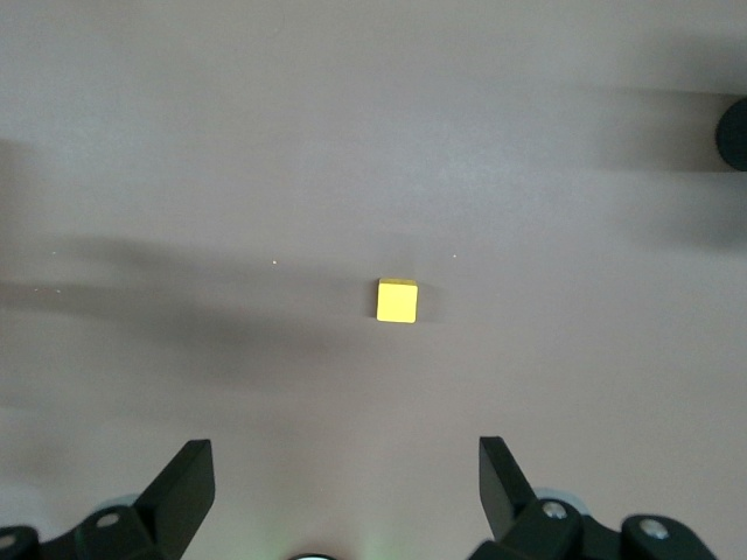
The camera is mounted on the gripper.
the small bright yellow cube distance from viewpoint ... 57 cm.
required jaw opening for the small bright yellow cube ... 5 cm.
